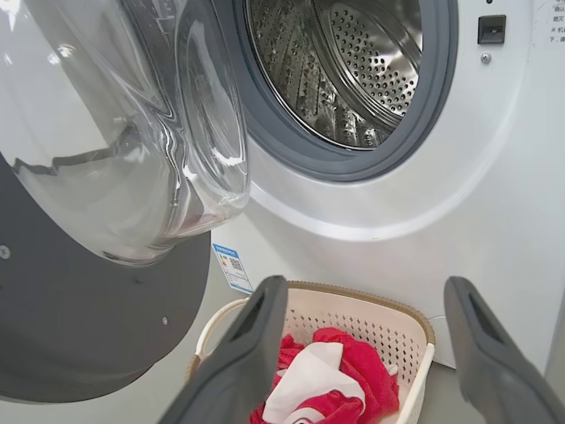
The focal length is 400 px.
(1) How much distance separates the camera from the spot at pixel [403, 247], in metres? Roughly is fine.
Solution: 0.48 metres
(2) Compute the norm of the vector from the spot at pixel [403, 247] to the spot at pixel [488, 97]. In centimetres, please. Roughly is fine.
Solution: 20 centimetres
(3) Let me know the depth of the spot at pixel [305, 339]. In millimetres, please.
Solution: 655 millimetres
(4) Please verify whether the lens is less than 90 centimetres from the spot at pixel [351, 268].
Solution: yes
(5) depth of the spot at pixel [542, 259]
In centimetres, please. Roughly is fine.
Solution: 37 centimetres
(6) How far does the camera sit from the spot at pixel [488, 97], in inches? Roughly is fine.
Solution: 14 inches
